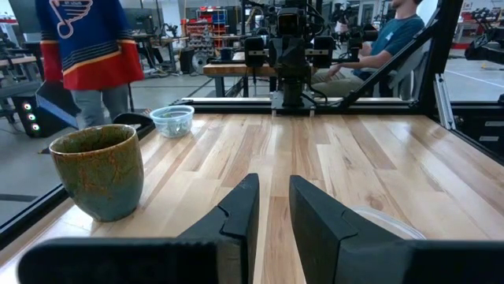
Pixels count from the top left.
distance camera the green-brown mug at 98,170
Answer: 29.6 cm.
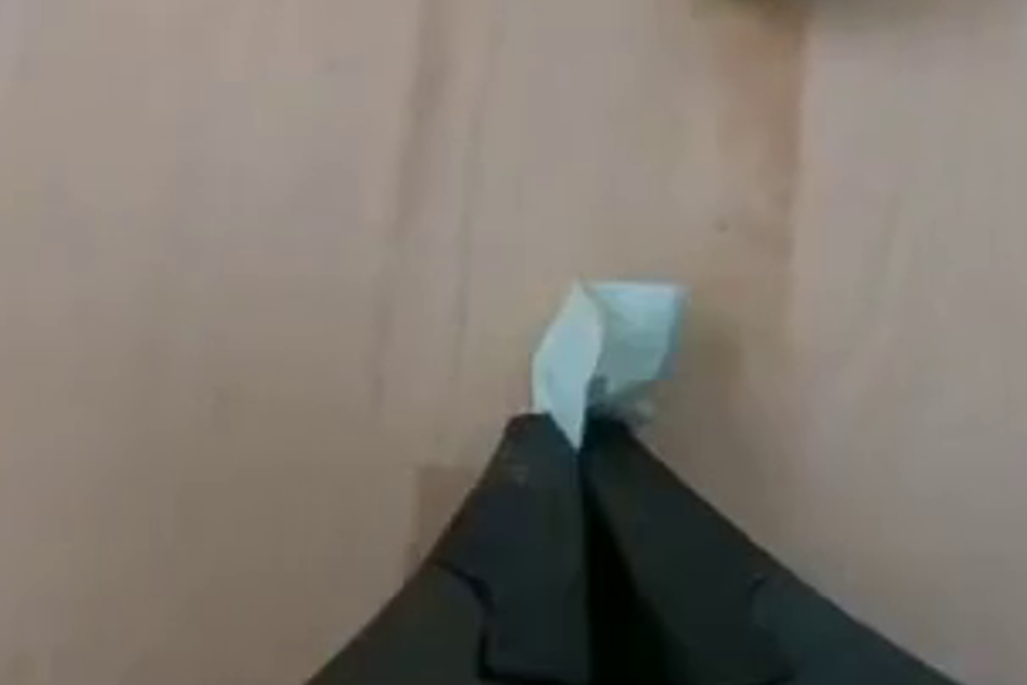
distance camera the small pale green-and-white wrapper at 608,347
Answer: 9.8 cm.
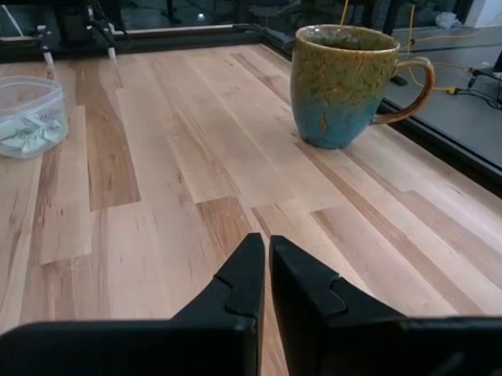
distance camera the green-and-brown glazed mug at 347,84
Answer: 31.9 cm.
